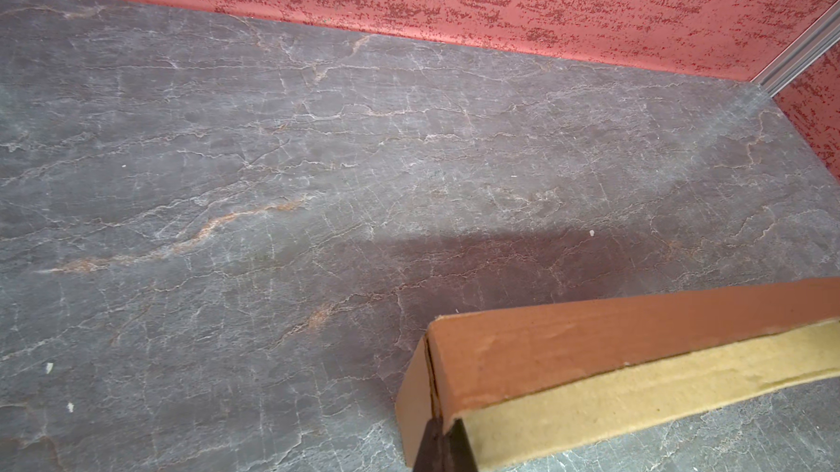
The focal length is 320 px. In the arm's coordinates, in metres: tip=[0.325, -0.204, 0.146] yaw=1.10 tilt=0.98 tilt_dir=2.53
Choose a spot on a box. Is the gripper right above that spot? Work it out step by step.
Box: pixel (492, 372)
Going straight down, the gripper lands at: (399, 439)
Gap right in the picture ≈ 0.013 m
Gap up in the picture ≈ 0.016 m
Picture right, in the arm's axes = (cos(yaw), sin(yaw)) = (cos(1.10), sin(1.10)) = (0.454, 0.891)
Picture up, in the arm's axes = (-sin(yaw), cos(yaw)) = (-0.891, 0.454)
Move = gap right × picture right + gap up × picture up = 0.013 × (0.454, 0.891) + 0.016 × (-0.891, 0.454) = (-0.008, 0.019) m
Target = tip + move = (0.325, -0.204) + (-0.008, 0.019) = (0.317, -0.185) m
Distance to move = √((-0.008)² + 0.019²) = 0.021 m
Lined up (within 0.02 m)? 0.021 ≥ 0.02, so no
